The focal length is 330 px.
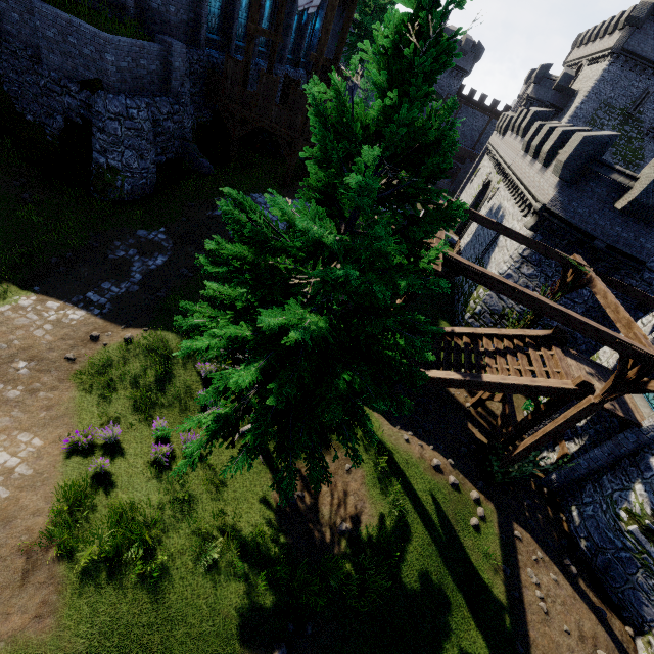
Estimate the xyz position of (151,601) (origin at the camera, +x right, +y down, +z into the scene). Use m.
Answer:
(-3.70, 5.78, 6.89)

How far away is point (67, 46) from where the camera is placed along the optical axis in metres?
13.4

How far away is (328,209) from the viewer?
5.84 m

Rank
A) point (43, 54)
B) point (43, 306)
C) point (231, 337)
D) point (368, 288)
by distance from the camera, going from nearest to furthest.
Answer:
point (368, 288), point (231, 337), point (43, 306), point (43, 54)

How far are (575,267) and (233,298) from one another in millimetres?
12959

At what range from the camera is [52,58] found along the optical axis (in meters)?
13.9

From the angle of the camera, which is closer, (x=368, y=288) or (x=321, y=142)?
(x=368, y=288)

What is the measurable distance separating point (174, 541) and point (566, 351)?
48.0ft

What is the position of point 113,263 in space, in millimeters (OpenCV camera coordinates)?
(-8791, -2635, 13492)

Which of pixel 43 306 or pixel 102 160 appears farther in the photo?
pixel 102 160

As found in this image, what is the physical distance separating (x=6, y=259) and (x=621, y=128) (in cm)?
5607

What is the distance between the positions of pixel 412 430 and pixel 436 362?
2.83 meters

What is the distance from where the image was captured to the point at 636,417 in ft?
36.2

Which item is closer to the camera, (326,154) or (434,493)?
(326,154)

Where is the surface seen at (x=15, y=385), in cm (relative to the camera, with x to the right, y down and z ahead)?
(-931, 176, 979)

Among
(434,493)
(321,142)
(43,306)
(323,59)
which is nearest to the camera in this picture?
(321,142)

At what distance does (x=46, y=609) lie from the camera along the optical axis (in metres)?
6.34

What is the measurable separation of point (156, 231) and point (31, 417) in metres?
8.87

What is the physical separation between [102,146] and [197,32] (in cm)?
874

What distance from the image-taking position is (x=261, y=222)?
5156mm

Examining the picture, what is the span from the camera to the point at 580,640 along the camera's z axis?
366 inches

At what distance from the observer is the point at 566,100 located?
4075 centimetres

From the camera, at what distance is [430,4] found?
11.5 feet
